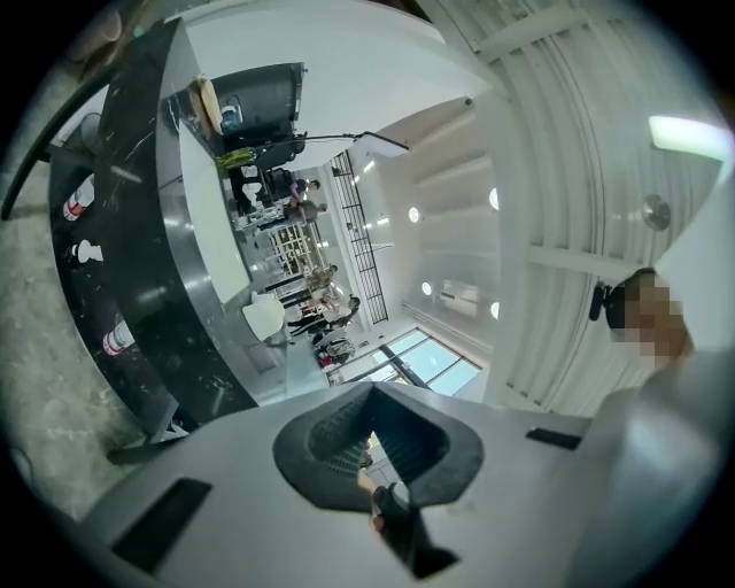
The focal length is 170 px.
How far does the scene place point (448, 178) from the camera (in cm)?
473.2

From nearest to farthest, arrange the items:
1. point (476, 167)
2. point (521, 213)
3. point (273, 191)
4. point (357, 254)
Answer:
point (521, 213), point (273, 191), point (476, 167), point (357, 254)

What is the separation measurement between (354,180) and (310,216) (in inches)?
135.31

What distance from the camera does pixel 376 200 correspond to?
603.1cm

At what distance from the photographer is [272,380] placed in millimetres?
384

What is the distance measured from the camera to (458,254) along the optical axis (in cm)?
536.7

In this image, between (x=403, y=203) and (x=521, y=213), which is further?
(x=403, y=203)

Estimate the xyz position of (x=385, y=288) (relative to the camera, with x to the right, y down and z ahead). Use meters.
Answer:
(0.640, -0.256, 7.126)

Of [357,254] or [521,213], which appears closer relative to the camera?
[521,213]

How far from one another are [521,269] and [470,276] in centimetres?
433.7

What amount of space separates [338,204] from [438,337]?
5871mm

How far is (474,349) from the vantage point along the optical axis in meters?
4.973

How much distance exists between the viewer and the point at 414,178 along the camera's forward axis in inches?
227.21

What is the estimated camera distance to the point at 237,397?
0.234 meters

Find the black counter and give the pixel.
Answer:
(139, 265)

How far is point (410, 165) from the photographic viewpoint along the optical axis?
218.61 inches

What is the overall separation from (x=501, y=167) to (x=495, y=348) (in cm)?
196.7

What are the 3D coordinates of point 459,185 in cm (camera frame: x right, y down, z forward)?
(279.5, -340.9, 450.5)
